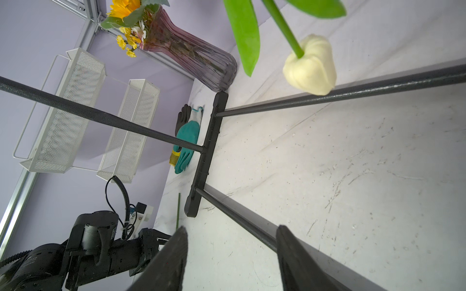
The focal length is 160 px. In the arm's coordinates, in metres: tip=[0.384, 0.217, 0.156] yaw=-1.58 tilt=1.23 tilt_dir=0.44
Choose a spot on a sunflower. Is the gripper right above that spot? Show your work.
Sunflower: pixel (122, 10)
Spot straight below the gripper: (336, 242)
Error right in the image ≈ -0.137 m
Error up in the image ≈ 0.323 m
Image right, in the arm's axes = (cos(yaw), sin(yaw)) = (cos(-1.58), sin(-1.58)) = (-0.009, -1.000)
Image up, in the arm's axes = (-sin(yaw), cos(yaw)) = (1.000, -0.009)
Move = error right × image right + error up × image up = -0.137 × (-0.009, -1.000) + 0.323 × (1.000, -0.009) = (0.324, 0.134) m
Target = tip + move = (0.384, 0.217) + (0.324, 0.134) = (0.708, 0.351) m
Distance to move = √(0.324² + 0.134²) = 0.351 m
Lined up (within 0.02 m)? 0.351 ≥ 0.02, so no
